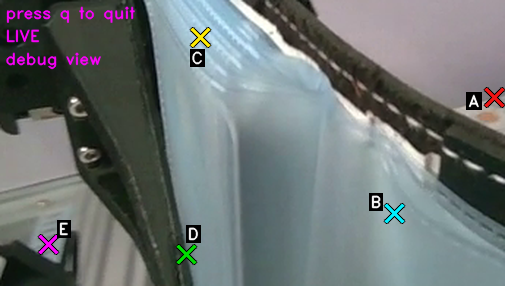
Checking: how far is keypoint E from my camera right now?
About 656 mm.
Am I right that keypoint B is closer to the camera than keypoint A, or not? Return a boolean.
True
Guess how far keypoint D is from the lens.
About 142 mm.
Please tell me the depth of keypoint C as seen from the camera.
About 101 mm.
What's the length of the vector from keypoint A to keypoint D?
About 623 mm.
